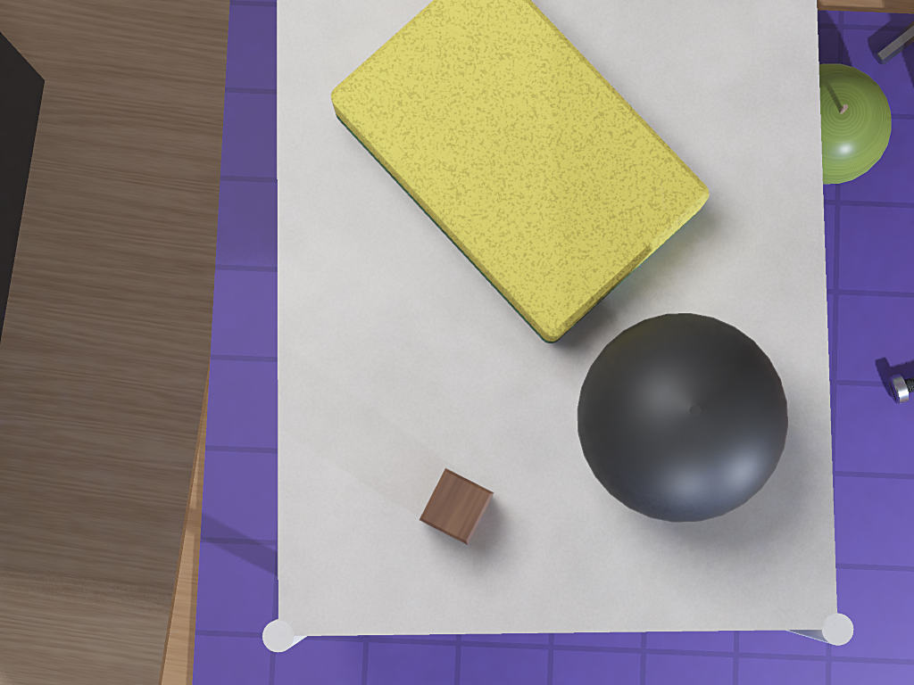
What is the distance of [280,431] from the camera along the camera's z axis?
2.028 feet

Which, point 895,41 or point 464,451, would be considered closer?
point 464,451

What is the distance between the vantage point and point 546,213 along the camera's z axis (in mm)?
598

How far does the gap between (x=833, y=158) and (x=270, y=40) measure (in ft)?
1.008

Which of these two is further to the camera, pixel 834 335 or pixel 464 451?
pixel 834 335

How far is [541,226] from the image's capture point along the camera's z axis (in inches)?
23.54

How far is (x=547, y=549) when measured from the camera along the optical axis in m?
0.614

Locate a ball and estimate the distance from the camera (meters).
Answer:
(682, 417), 0.552 meters

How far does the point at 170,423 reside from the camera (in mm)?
1685

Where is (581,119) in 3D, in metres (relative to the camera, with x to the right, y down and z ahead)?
(0.041, -0.073, 0.601)

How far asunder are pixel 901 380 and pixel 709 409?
0.439 m

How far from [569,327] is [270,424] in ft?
1.286

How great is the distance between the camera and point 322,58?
0.631 metres

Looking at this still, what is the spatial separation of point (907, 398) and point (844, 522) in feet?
0.239

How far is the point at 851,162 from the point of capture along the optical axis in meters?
0.940

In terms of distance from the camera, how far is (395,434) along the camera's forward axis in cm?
61.8

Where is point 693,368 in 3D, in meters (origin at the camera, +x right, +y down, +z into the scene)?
(0.071, 0.008, 0.556)
